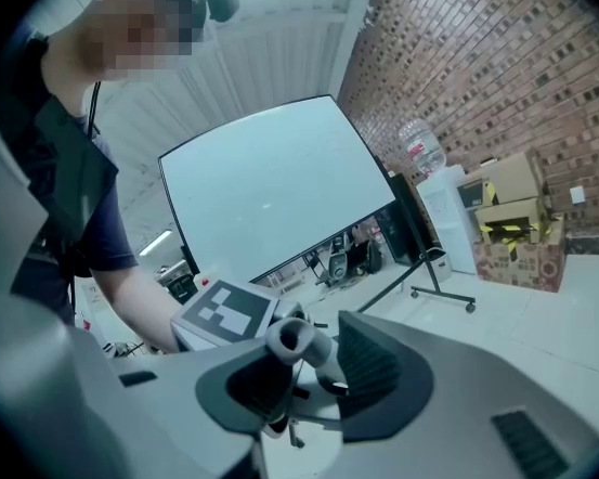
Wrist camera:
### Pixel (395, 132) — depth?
Around 137.1 cm

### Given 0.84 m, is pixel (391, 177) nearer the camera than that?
No

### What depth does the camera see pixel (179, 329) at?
Around 9.4 cm

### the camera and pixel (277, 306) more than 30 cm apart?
No

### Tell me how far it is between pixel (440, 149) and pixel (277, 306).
Around 149.3 cm

